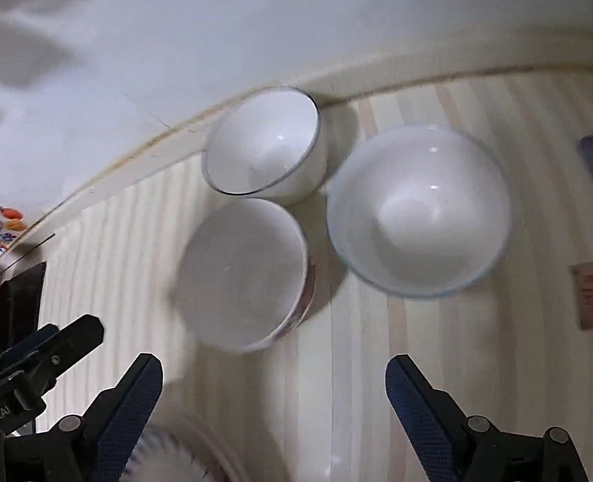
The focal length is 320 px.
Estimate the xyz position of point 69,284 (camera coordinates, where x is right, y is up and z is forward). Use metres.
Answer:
(-0.384, -0.066, 0.435)

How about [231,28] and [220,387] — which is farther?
[220,387]

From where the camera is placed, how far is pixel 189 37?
22.7cm

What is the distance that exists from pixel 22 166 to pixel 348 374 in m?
0.510

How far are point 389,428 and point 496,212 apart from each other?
167 mm

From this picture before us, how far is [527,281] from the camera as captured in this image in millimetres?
186

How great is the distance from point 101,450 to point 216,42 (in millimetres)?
293

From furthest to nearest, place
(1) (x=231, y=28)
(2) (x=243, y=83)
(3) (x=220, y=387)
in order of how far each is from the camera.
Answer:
(2) (x=243, y=83)
(3) (x=220, y=387)
(1) (x=231, y=28)

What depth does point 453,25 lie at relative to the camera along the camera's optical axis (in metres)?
0.210

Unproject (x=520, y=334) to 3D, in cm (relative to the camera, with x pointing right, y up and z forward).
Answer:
(15.9, -6.0, 17.6)

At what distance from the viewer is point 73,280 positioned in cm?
43.1

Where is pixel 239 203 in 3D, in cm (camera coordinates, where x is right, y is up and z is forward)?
(-4.2, 2.9, 23.5)

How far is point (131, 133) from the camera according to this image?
33.2 centimetres

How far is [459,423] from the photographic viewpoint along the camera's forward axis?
0.216 feet

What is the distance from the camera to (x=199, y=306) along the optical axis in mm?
240

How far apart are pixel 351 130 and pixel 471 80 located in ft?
0.457

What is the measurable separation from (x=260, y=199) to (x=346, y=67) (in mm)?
159

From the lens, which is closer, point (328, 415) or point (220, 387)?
point (328, 415)

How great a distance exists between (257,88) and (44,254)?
0.587 m

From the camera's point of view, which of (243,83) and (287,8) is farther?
(243,83)

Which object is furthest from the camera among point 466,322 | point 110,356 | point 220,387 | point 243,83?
point 110,356

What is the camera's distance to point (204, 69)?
26.4 cm

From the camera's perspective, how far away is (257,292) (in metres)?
0.270
